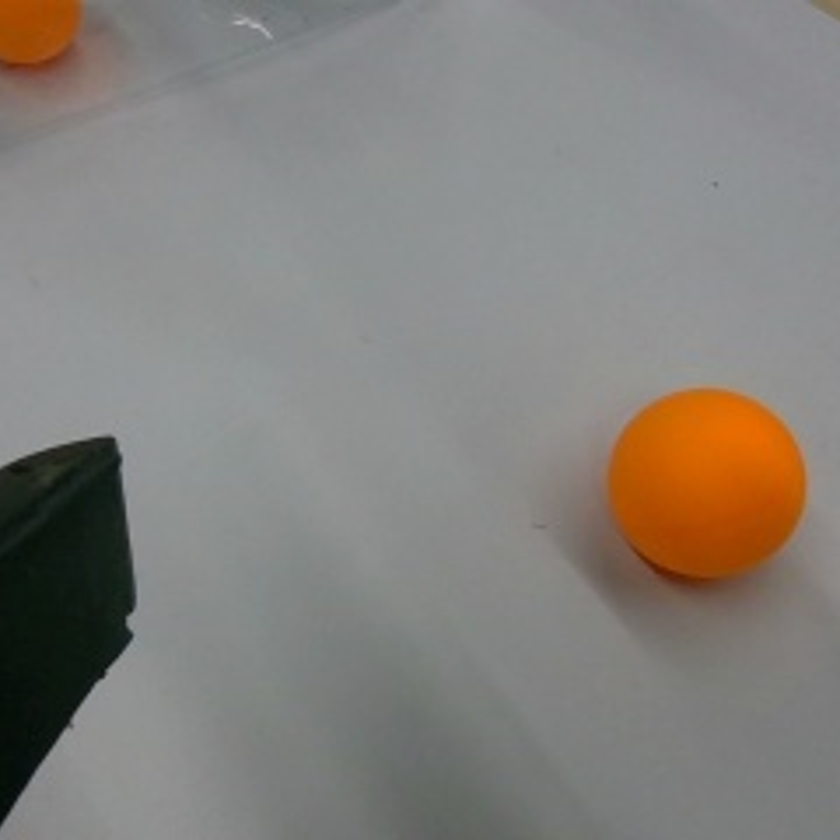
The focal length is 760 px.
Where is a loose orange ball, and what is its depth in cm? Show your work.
Position in the image: (712, 477)
Edge pixels: (607, 484), (806, 484)
Apparent size = 806 - 607 = 199 px
Physical size ≈ 3.9 cm
Distance from the camera = focal length · physical size / apparent size = 760 · 3.9 / 199 = 14.9 cm
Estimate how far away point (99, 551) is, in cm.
7.7
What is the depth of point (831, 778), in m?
0.150
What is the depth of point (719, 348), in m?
0.204
